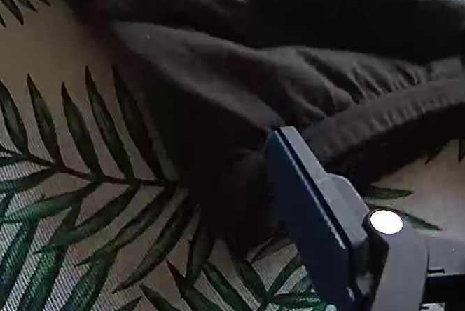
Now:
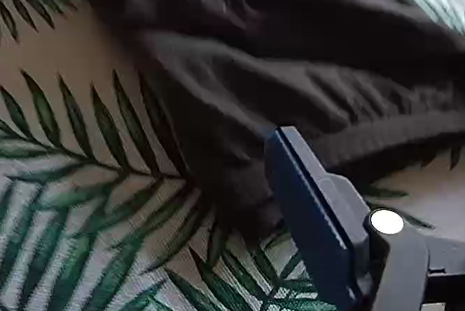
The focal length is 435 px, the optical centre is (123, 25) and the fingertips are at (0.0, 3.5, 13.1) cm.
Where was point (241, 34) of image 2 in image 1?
[226, 22]
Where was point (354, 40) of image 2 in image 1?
[350, 21]
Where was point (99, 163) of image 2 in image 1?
[69, 170]
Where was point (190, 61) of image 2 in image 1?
[173, 52]
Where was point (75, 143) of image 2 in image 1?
[43, 149]
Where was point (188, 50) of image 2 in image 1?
[166, 43]
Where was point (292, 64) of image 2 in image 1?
[284, 50]
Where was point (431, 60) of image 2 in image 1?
[433, 38]
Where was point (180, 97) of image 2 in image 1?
[164, 92]
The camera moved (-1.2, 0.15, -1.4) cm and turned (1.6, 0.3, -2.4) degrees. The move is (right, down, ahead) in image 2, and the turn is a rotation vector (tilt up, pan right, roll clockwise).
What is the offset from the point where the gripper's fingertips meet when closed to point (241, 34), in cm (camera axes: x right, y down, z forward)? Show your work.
In image 1: (226, 22)
Lens distortion: too large to triangulate
Depth ≈ 18.5 cm
Right of the camera ≈ 5.2 cm
Down from the camera ≈ 0.4 cm
Offset = (right, down, depth) - fingertips = (5.2, 0.4, 18.5) - (0.0, 3.5, 13.1) = (5.2, -3.1, 5.4) cm
Would the fingertips close on that exact spot? no
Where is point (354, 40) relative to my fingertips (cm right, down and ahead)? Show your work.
In image 1: (350, 21)
Lens distortion: too large to triangulate
Depth ≈ 18.6 cm
Right of the camera ≈ 11.0 cm
Down from the camera ≈ 0.7 cm
Offset = (right, down, depth) - fingertips = (11.0, 0.7, 18.6) - (0.0, 3.5, 13.1) = (11.0, -2.8, 5.5) cm
Would the fingertips close on that exact spot? no
